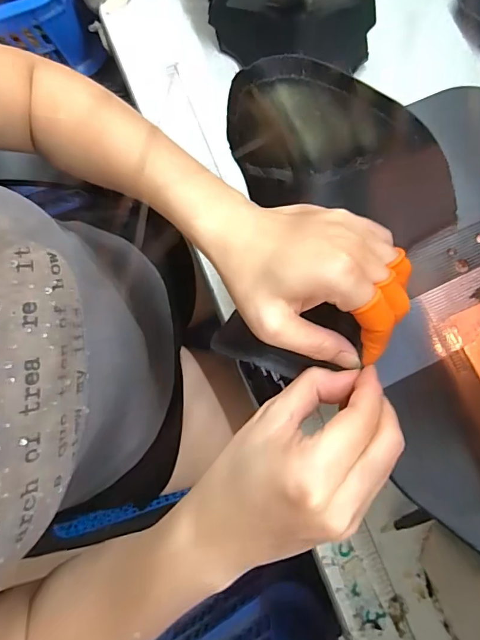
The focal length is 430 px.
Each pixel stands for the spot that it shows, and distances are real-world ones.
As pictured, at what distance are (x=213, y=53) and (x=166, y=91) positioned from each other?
7.1 centimetres

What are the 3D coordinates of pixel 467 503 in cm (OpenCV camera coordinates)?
(13.3, 10.1, 25.6)

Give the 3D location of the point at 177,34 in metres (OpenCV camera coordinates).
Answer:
(-0.072, -0.341, 0.459)

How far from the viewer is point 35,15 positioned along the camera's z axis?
478mm

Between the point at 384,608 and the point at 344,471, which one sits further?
the point at 384,608

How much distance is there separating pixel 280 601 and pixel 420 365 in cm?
56.2

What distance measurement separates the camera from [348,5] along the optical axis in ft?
1.24

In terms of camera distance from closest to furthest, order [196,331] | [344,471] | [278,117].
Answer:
[344,471]
[278,117]
[196,331]

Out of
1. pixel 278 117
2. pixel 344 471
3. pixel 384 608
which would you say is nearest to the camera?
pixel 344 471

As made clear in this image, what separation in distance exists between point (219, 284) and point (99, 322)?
13.2 centimetres

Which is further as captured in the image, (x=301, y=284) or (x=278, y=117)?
(x=278, y=117)

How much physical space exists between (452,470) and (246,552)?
12.6 cm

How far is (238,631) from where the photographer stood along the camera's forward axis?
68.9 cm

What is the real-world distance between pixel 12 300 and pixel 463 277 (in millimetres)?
274

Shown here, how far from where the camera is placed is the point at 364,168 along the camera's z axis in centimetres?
25.4

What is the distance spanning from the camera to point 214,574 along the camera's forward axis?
0.25m

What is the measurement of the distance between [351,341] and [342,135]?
0.13 meters

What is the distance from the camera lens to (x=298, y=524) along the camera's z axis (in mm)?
205

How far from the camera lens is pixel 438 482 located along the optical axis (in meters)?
0.26

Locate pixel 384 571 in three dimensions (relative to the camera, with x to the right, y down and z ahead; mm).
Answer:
(140, 225, 435)

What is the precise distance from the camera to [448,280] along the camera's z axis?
0.26 meters

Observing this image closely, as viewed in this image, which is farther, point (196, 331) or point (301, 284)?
point (196, 331)

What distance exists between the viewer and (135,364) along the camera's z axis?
0.42m
